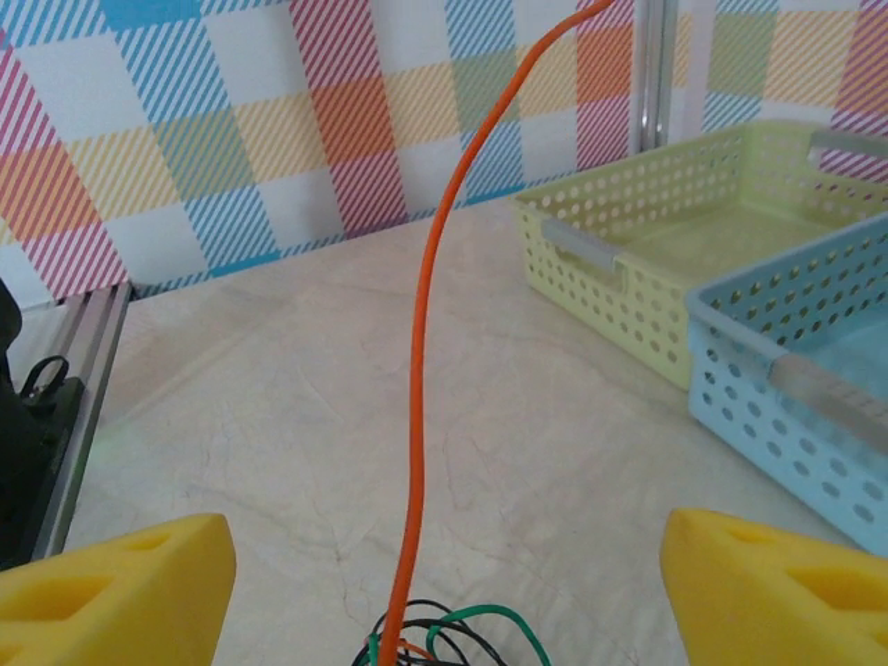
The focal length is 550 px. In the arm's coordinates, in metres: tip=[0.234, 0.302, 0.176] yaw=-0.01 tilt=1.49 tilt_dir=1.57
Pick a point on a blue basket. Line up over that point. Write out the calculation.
Blue basket: pixel (787, 333)
Where the gripper would land: below the image
Error right in the image ≈ 0.202 m
Error up in the image ≈ 0.226 m
Image right, in the arm's axes = (cos(yaw), sin(yaw)) = (cos(-0.01), sin(-0.01)) = (1.000, -0.010)
Image up, in the arm's axes = (-sin(yaw), cos(yaw)) = (0.010, 1.000)
Move = error right · image right + error up · image up = 0.202 · (1.000, -0.010) + 0.226 · (0.010, 1.000) = (0.204, 0.224) m
Goal = tip + move = (0.234, 0.302) + (0.204, 0.224) = (0.438, 0.526) m
Distance to move = √(0.204² + 0.224²) = 0.303 m
Lined up before moving (within 0.02 m)? 0.303 ≥ 0.02, so no
